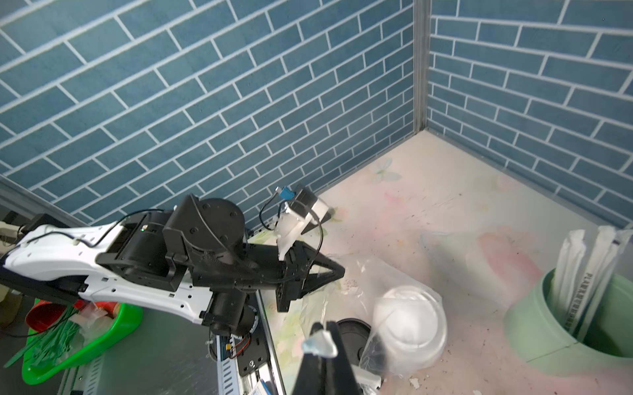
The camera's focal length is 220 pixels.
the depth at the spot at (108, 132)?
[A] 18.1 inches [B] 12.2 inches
A
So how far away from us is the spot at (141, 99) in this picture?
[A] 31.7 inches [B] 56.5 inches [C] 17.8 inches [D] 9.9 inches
C
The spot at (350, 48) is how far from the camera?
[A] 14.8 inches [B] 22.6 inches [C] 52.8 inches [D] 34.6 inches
B
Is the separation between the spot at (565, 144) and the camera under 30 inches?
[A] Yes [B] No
A
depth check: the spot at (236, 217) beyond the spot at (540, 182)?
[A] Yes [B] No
B
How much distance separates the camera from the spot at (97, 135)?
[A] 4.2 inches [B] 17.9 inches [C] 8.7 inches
B
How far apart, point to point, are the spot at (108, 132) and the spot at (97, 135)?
0.8 inches.
